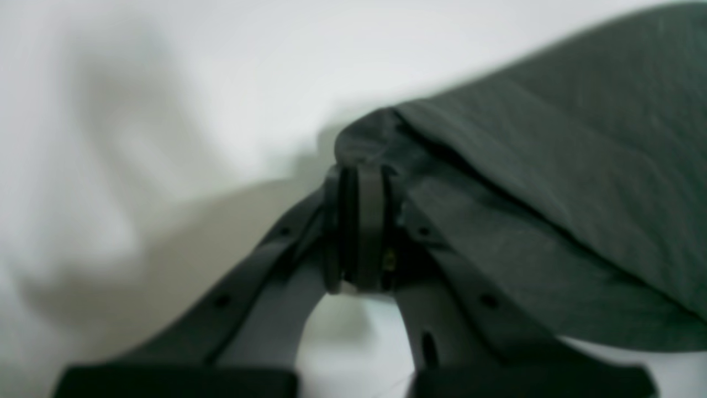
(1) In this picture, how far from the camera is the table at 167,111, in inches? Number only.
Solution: 5.0
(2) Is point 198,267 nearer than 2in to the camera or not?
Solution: no
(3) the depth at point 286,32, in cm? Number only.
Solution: 13.6
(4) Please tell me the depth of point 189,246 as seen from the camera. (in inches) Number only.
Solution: 4.7
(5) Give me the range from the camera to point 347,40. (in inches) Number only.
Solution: 5.4
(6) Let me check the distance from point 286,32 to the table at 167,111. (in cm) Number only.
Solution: 6.2
